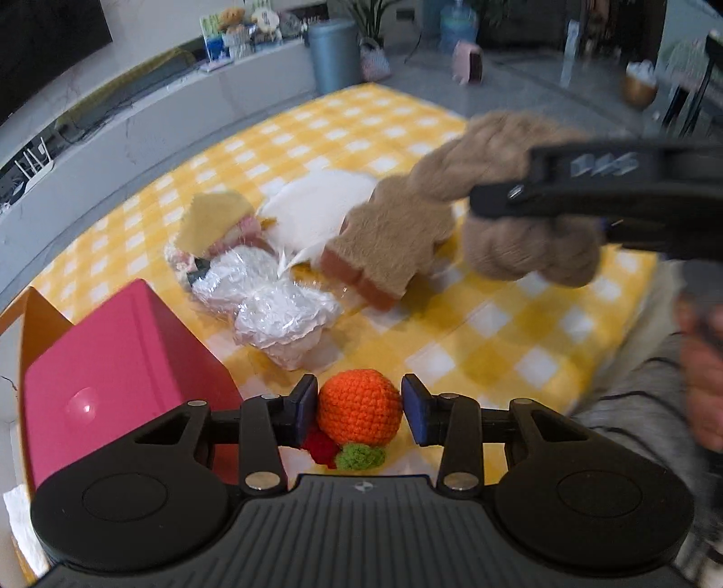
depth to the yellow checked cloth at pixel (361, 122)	44.1 centimetres.
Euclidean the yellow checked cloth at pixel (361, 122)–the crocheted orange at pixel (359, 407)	44.0 centimetres.
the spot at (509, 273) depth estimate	16.1 centimetres.
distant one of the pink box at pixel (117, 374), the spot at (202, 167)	The spot at (202, 167).
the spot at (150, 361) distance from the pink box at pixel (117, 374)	2.2 centimetres.
